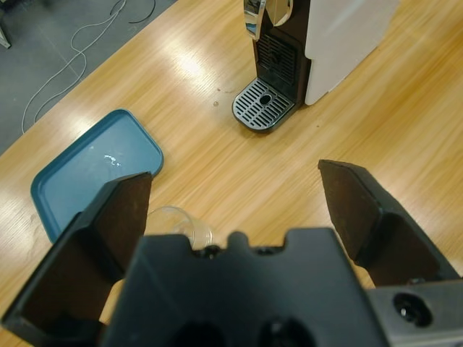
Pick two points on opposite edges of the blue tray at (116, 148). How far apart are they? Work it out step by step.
Actual span ≈ 24.5 cm
Edge pixels: (36, 207), (148, 133)
Span in pixels = sqrt((148 - 36)^2 + (207 - 133)^2) = 134 px
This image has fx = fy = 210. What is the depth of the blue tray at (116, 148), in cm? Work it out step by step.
Depth = focal length * actual span / span in pixels = 210 * 24.5 / 134 = 38.4 cm
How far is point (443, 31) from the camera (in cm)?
34.4
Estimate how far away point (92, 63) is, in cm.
161.8
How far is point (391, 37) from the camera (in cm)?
35.8
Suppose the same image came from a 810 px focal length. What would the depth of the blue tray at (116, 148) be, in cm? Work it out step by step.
Depth = focal length * actual span / span in pixels = 810 * 24.5 / 134 = 148.1 cm
